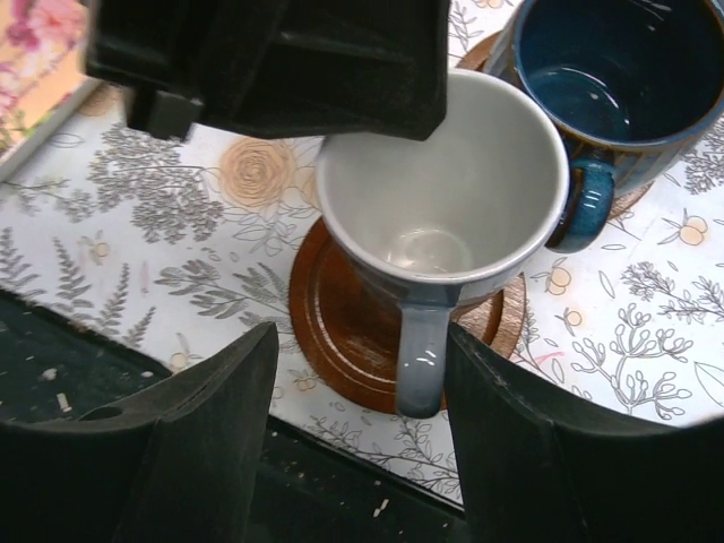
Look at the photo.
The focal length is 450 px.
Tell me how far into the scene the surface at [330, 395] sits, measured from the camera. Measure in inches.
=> 8.2
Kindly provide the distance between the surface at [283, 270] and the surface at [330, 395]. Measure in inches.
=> 2.5
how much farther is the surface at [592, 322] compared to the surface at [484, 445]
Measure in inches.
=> 4.2
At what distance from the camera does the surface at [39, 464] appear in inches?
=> 1.8
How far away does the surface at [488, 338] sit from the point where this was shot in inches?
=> 7.8
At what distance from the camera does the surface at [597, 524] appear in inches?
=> 2.2
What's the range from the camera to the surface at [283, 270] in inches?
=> 8.7
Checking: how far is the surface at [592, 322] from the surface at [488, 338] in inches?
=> 2.0
